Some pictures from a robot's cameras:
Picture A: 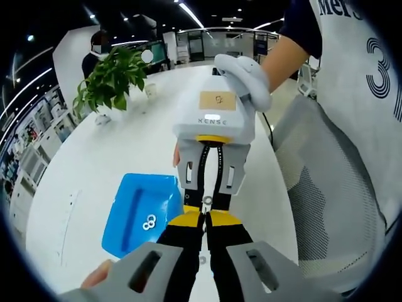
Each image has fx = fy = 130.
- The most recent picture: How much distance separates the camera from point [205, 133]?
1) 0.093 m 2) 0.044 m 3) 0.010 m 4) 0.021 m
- 1)
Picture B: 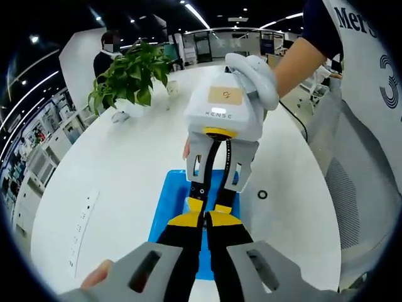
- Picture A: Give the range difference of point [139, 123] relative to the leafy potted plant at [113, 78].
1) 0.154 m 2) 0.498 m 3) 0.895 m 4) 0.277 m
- 1)
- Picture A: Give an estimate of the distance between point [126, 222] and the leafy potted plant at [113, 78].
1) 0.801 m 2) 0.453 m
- 2)
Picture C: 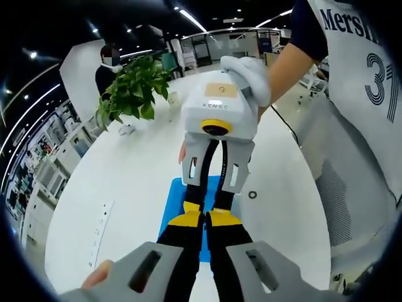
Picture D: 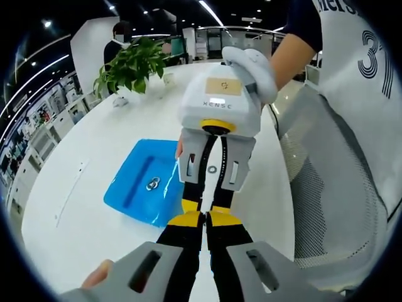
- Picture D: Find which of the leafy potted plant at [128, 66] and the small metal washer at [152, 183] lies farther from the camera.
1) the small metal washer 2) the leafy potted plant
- 2)
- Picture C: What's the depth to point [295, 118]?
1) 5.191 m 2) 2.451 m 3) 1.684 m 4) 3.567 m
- 3)
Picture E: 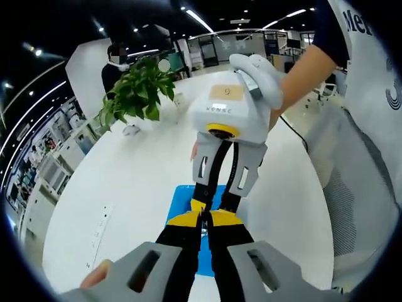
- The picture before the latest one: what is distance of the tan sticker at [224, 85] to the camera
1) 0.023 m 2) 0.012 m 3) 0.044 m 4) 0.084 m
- 4)
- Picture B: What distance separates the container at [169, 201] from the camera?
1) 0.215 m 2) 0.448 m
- 1)
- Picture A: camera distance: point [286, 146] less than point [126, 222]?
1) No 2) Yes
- 1)
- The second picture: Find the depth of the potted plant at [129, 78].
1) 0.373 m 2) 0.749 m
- 1)
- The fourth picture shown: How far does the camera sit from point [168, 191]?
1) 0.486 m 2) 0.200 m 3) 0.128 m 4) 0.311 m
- 2)
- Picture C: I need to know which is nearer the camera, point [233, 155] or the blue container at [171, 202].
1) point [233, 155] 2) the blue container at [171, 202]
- 1)
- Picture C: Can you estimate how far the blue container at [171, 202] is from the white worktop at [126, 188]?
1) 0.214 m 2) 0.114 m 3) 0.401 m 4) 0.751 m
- 1)
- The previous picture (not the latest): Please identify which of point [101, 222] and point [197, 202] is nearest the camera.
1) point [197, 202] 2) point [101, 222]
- 1)
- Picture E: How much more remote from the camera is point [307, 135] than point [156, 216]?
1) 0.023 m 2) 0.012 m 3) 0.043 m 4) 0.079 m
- 3)
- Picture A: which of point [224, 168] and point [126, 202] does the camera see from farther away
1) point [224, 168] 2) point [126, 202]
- 2)
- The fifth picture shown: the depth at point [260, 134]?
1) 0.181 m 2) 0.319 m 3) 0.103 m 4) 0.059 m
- 3)
